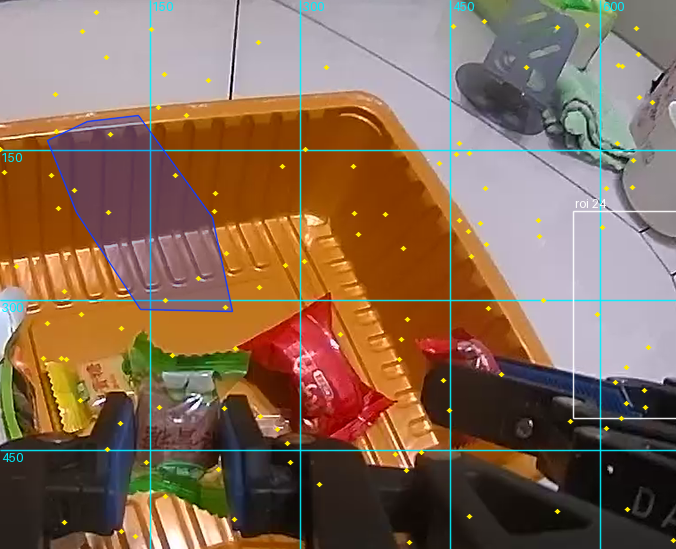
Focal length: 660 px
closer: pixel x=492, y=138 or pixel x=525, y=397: pixel x=525, y=397
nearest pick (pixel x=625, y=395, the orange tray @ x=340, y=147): pixel x=625, y=395
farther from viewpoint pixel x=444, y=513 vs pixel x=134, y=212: pixel x=134, y=212
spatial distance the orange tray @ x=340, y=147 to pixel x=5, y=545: 31.1 centimeters
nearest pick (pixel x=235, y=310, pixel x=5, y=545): pixel x=5, y=545
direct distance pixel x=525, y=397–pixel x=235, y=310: 18.2 centimeters
